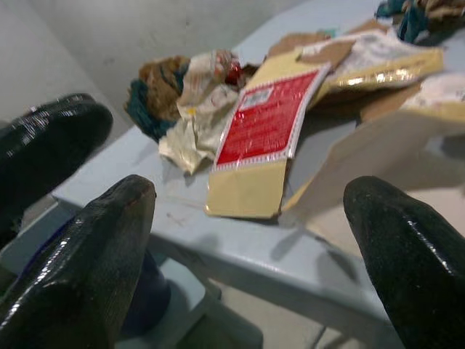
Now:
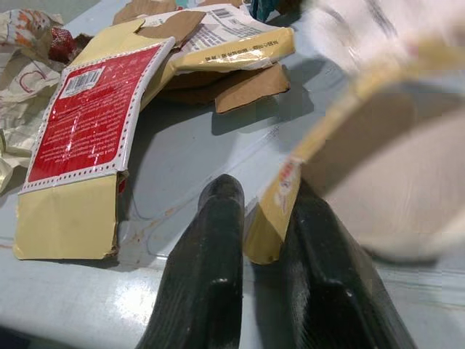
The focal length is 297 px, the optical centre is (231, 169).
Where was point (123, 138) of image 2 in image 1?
[292, 135]
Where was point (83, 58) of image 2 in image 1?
[255, 81]
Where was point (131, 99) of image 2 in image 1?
[297, 109]
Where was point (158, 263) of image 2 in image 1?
[308, 227]
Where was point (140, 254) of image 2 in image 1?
[295, 219]
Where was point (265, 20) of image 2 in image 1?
[413, 41]
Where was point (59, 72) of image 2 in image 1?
[237, 91]
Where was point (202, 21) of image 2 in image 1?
[352, 47]
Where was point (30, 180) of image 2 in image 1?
[217, 164]
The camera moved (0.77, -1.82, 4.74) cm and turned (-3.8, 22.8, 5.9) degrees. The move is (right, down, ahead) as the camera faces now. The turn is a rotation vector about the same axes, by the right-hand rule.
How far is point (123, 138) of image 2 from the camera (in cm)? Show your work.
Same point in image 1: (292, 135)
Lens distortion: small
With the camera's turn undone = (292, 135) rotated by (3.8, -22.8, -5.9) degrees = (167, 115)
Shift in x = 167 - 123 = 44 px
Pixels from centre = 167 - 231 = -64 px
Depth = (focal length * move right - pixels from centre * move ahead) / shift = (297 * 0.77 - (-64) * 4.74) / 44 = (228.69 - (-303.36)) / 44 = 532.05 / 44 = 12.1 cm
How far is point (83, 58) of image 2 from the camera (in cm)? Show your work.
Same point in image 1: (255, 81)
Lens distortion: small
With the camera's turn undone = (255, 81) rotated by (3.8, -22.8, -5.9) degrees = (121, 58)
Shift in x = 121 - 83 = 38 px
Pixels from centre = 121 - 231 = -110 px
Depth = (focal length * move right - pixels from centre * move ahead) / shift = (297 * 0.77 - (-110) * 4.74) / 38 = (228.69 - (-521.4)) / 38 = 750.09 / 38 = 19.7 cm
